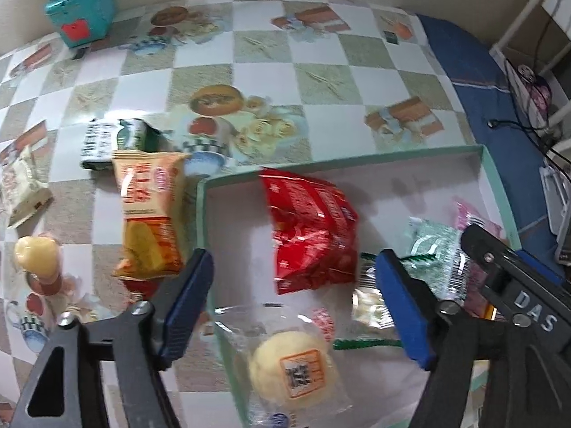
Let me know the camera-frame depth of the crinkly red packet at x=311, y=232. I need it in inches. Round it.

7

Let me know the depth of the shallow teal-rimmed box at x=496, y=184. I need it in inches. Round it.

9

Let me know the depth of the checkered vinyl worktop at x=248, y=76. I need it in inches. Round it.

11

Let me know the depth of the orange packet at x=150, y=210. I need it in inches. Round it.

7

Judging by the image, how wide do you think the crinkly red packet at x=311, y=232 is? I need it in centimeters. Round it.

6

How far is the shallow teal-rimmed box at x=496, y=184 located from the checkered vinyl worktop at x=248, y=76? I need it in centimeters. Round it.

29

